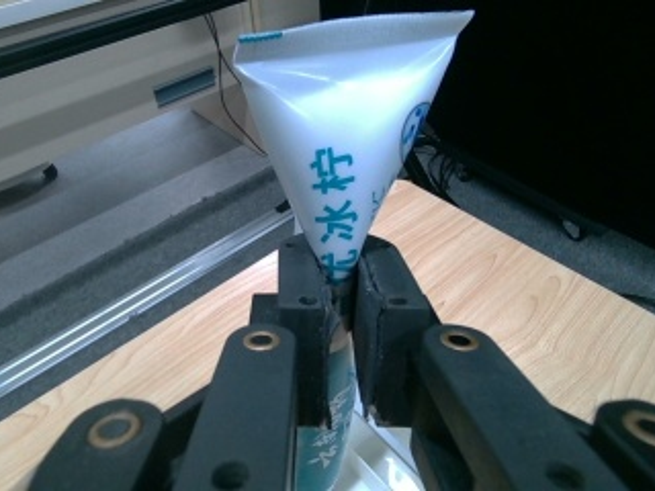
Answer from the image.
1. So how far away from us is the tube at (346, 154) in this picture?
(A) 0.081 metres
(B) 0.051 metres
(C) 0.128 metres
(A) 0.081 metres
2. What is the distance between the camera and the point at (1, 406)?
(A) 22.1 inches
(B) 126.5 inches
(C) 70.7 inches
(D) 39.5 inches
(D) 39.5 inches
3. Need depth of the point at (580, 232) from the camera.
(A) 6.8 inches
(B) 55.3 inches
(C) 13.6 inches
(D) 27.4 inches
(B) 55.3 inches
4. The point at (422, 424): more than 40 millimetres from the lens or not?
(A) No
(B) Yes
(B) Yes
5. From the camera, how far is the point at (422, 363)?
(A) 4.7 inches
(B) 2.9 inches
(B) 2.9 inches
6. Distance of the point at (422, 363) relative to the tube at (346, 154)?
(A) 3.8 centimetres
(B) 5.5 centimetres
(A) 3.8 centimetres
